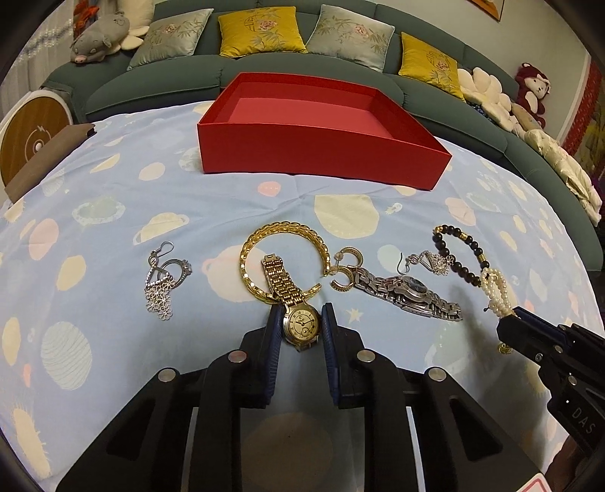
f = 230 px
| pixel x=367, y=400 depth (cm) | 6.3 |
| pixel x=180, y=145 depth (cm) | 21.7 |
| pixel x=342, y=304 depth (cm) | 13.6 |
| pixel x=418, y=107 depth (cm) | 72.1 |
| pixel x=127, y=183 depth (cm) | 17.4 |
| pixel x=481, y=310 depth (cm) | 14.6 |
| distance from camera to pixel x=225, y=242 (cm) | 15.0 |
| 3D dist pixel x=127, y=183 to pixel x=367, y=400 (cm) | 25.1 |
